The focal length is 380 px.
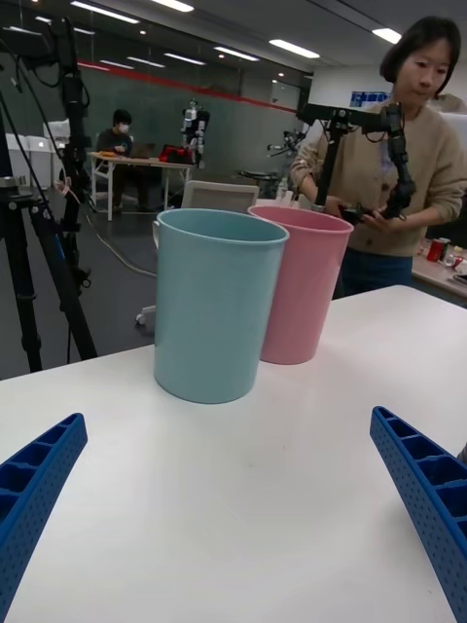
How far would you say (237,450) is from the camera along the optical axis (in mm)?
405

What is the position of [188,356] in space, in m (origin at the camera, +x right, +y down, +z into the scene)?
(-0.050, 0.049, 0.437)

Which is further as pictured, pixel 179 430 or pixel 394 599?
pixel 179 430

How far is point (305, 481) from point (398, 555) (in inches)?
3.85

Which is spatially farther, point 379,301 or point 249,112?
point 249,112

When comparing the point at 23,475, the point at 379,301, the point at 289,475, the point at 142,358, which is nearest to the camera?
the point at 23,475

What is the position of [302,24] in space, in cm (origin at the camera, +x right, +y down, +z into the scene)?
(83.2, -343.3, 450.2)

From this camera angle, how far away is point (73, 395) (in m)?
0.441

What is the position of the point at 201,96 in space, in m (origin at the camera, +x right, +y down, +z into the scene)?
(-0.417, -2.994, 5.249)

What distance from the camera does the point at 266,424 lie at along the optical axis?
1.474 feet

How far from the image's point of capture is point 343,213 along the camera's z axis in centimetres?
117.8

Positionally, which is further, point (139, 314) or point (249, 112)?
point (249, 112)

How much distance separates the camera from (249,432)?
433mm

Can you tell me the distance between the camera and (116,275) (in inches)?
114.88

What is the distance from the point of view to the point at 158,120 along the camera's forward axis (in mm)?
5090

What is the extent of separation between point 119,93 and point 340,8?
2745 millimetres

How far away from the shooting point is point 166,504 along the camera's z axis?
333 mm

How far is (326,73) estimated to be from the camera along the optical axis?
551.9 cm

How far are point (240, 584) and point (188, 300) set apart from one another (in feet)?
0.831

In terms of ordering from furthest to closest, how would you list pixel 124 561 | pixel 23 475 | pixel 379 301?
pixel 379 301, pixel 124 561, pixel 23 475

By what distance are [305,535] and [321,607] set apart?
55 mm

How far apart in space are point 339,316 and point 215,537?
56.2 cm

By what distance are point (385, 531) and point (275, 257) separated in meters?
0.284
